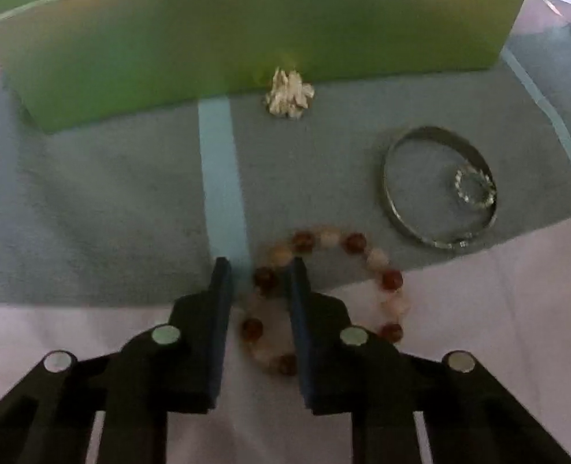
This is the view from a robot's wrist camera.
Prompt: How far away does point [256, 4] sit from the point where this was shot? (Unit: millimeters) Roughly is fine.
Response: Point [256, 4] sits about 117 millimeters away.

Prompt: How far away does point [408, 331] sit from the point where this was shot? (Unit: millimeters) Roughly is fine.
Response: Point [408, 331] sits about 119 millimeters away.

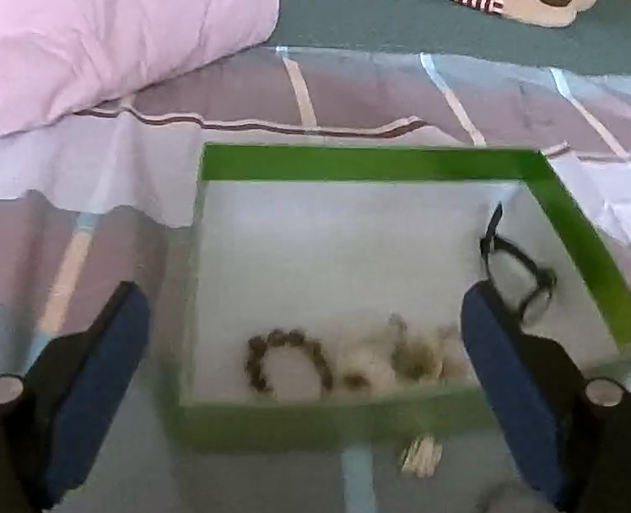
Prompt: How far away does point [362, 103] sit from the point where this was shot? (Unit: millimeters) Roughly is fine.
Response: Point [362, 103] sits about 571 millimeters away.

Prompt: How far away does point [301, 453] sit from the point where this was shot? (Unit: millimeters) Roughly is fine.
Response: Point [301, 453] sits about 285 millimeters away.

